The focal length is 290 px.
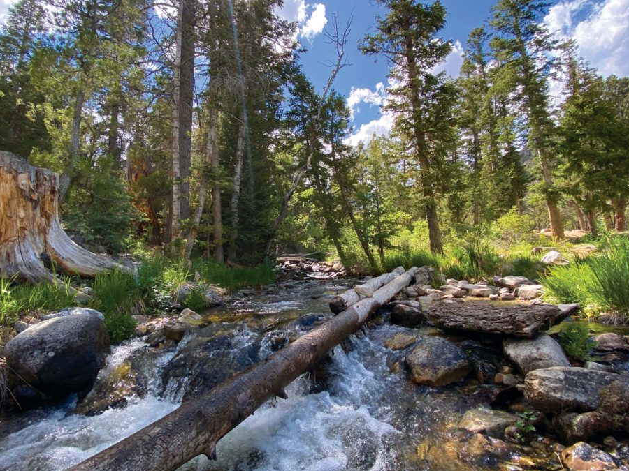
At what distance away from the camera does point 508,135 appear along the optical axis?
52.6 feet

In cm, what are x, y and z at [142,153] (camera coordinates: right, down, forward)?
(-701, -334, 1187)

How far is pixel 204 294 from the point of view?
726 cm

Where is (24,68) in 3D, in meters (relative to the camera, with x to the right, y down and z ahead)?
(-16.23, -9.33, 16.08)

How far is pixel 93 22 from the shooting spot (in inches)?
457

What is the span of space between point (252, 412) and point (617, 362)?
380 centimetres

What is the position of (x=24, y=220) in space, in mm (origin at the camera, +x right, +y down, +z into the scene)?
(-5605, -300, 5633)

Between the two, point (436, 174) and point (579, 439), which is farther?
point (436, 174)

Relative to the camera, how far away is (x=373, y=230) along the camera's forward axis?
12.5m

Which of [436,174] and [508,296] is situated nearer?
[508,296]

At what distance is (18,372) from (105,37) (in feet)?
36.6

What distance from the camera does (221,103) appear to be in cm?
1006

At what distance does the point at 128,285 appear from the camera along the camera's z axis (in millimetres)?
6288

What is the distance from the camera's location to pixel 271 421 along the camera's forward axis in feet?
10.2

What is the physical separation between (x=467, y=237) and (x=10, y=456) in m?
11.0

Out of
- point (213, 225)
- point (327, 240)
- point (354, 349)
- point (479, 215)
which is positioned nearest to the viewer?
point (354, 349)

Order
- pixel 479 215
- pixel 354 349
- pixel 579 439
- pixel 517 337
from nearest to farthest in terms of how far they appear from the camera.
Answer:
1. pixel 579 439
2. pixel 517 337
3. pixel 354 349
4. pixel 479 215

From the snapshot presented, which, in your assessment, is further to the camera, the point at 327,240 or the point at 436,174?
the point at 327,240

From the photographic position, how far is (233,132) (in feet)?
45.9

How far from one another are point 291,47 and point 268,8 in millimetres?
1765

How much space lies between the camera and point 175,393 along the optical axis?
364 centimetres

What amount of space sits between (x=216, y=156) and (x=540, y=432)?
1075cm

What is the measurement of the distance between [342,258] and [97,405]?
11051mm
